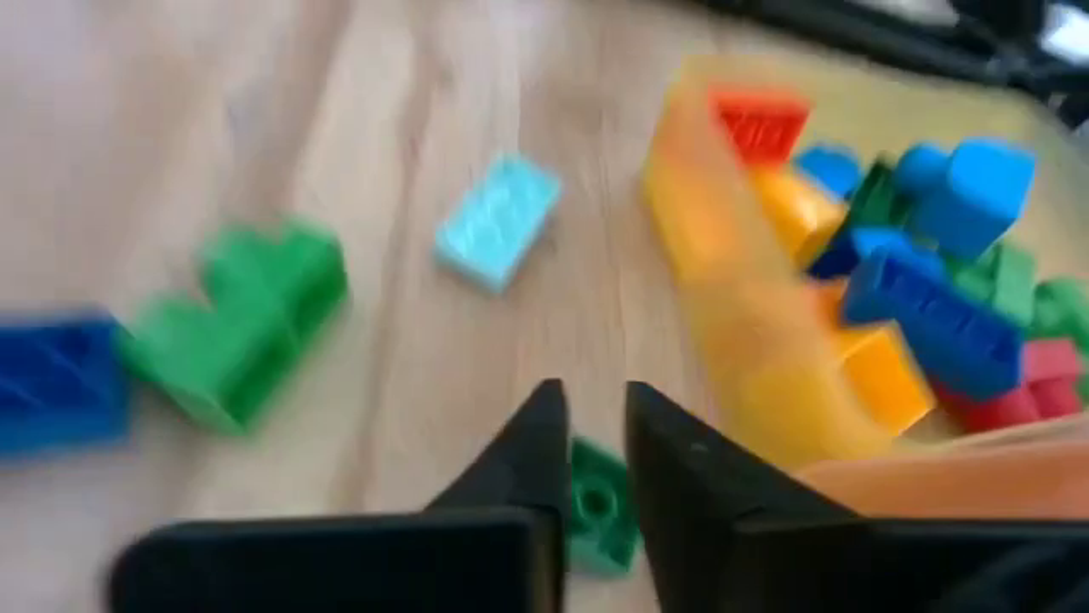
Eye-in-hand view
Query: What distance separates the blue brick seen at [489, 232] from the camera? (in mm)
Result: Approximately 222 millimetres.
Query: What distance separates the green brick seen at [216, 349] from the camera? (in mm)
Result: Approximately 150 millimetres.
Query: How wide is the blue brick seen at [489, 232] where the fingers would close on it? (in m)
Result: 0.033 metres, roughly.
